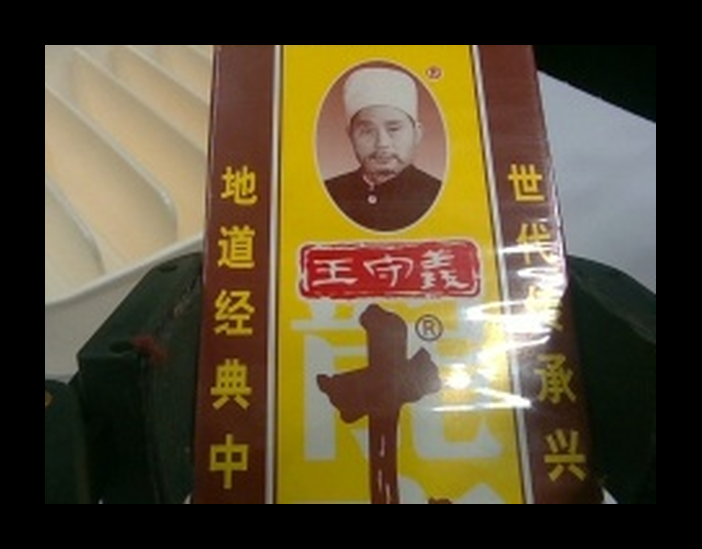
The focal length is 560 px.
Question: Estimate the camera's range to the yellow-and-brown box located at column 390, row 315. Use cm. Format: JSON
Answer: {"value_cm": 7.9}

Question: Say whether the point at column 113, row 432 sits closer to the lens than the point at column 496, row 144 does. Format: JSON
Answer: {"value": true}

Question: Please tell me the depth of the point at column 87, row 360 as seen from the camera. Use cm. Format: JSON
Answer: {"value_cm": 6.1}

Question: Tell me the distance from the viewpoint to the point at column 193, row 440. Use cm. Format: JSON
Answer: {"value_cm": 7.4}

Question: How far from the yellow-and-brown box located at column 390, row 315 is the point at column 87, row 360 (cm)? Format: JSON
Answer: {"value_cm": 3.9}

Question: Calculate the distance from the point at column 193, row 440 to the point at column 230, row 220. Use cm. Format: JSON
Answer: {"value_cm": 3.2}

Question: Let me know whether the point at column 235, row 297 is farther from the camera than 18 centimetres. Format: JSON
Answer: {"value": false}

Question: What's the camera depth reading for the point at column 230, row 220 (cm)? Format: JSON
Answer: {"value_cm": 8.3}

